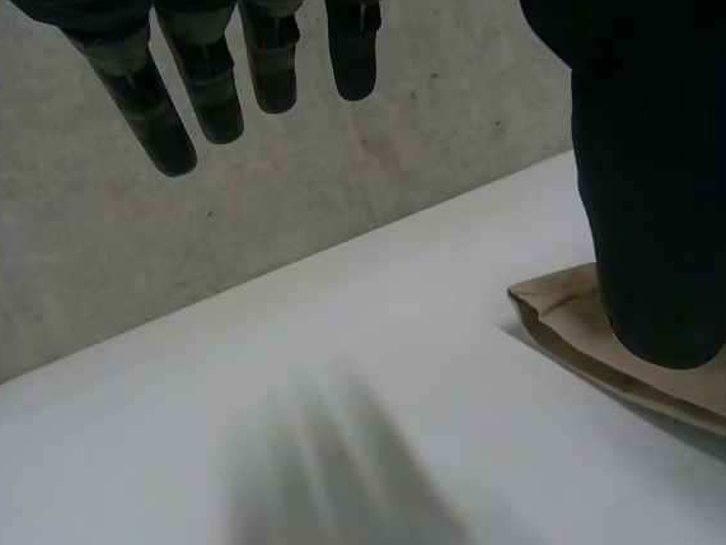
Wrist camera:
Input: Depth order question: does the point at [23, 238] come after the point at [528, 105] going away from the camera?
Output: no
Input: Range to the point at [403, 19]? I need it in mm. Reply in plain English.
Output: About 652 millimetres from the camera.
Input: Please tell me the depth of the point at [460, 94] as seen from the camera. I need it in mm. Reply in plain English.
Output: It's about 696 millimetres away.
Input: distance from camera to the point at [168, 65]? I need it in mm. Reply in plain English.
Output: Approximately 599 millimetres.
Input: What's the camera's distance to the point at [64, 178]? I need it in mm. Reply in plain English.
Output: Roughly 583 millimetres.
